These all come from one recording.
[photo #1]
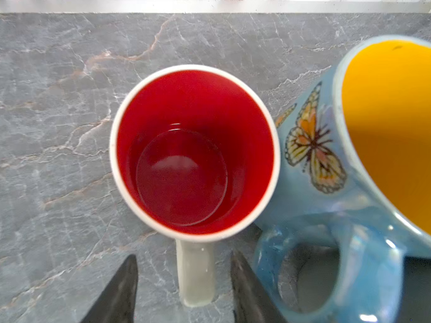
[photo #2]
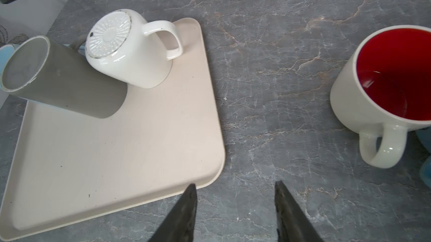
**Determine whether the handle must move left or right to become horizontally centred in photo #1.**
left

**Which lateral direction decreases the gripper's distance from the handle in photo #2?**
right

